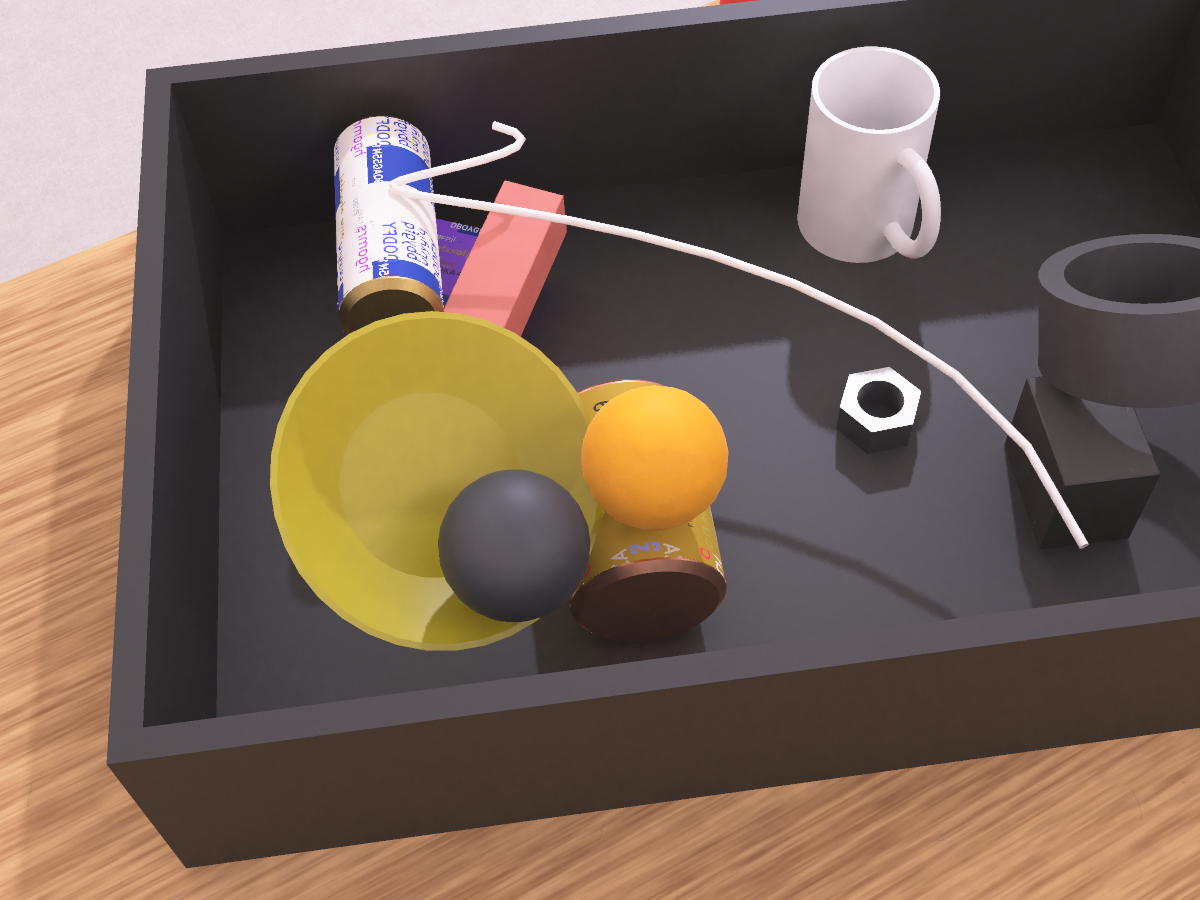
Tell me the distance from the camera to the ball near 514,545. 62.7 cm
How far do you reckon the can near 383,224 is from the nut near 883,393? 27.8 cm
Camera-to-block near 510,260 range? 79.3 cm
Depth of the can near 383,224 from the viewer? 76.7 cm
